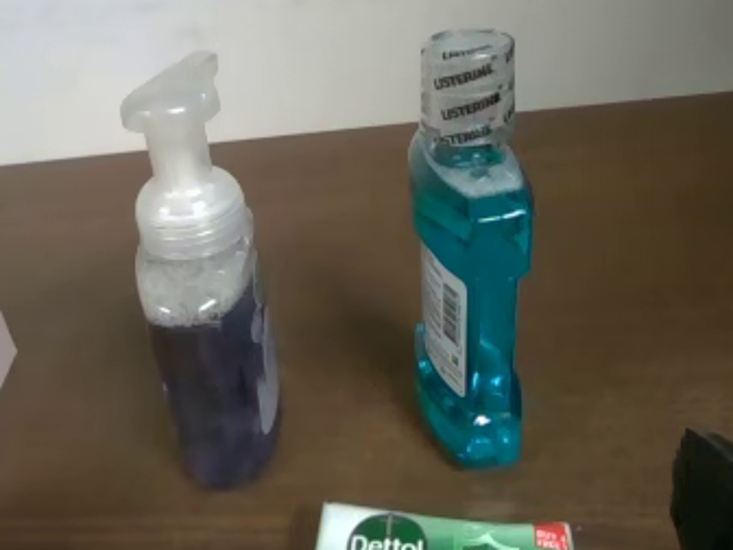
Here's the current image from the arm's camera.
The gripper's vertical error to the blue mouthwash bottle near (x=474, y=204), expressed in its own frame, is 2.0cm down.
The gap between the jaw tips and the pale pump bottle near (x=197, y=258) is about 16.3cm.
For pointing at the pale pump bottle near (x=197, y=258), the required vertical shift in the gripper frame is down.
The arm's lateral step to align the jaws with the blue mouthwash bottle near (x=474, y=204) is 6.3cm right.
